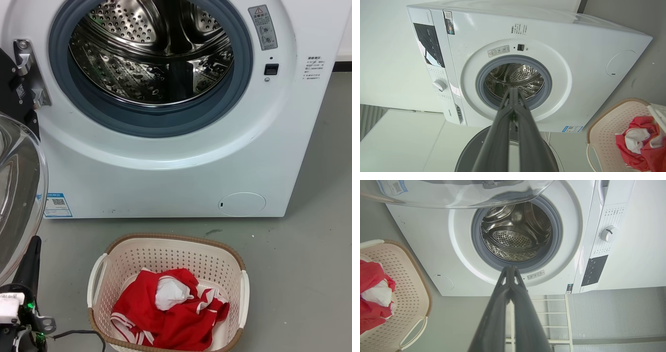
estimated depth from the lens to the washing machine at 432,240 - 472 mm.
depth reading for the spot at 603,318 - 1638 mm.
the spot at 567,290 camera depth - 568 mm.
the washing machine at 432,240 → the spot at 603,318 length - 2203 mm.
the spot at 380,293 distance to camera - 318 mm.
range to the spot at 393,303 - 414 mm.
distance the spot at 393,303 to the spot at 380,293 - 131 mm.
